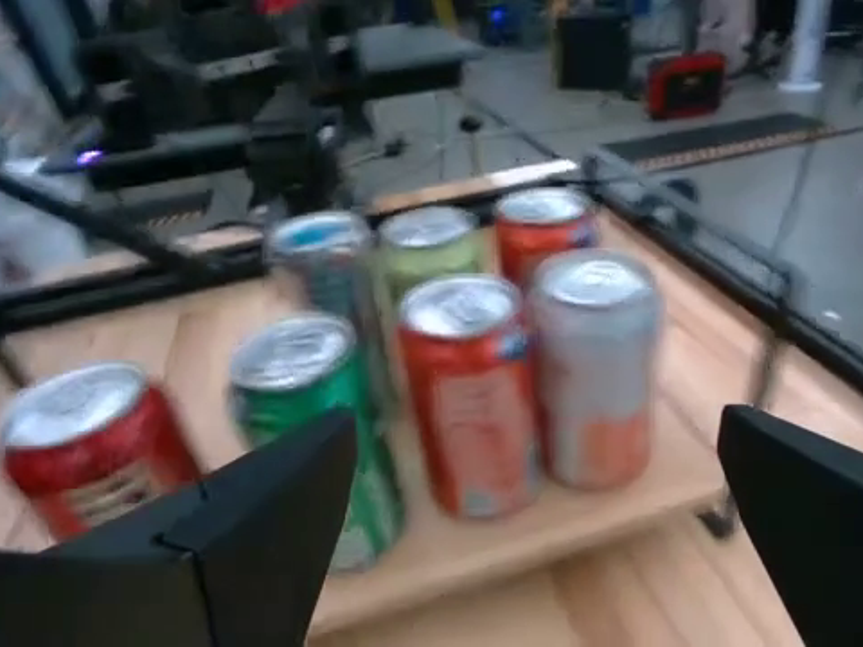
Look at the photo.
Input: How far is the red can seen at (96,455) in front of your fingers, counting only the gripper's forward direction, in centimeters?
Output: 9.9
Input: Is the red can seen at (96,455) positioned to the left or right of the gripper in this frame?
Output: left
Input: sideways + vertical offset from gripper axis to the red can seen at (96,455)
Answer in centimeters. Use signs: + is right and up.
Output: (-16.5, -7.1)
